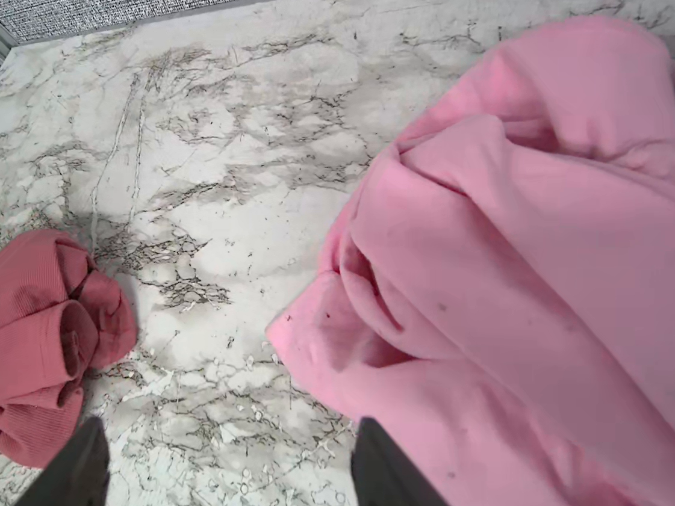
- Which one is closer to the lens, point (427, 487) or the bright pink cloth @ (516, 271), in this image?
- Point (427, 487)
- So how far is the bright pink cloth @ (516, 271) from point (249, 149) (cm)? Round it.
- 25 cm
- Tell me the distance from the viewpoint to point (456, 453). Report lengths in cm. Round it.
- 21 cm
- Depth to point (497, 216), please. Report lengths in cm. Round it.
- 19 cm
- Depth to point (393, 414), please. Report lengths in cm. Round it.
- 21 cm
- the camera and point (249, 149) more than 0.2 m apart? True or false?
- True
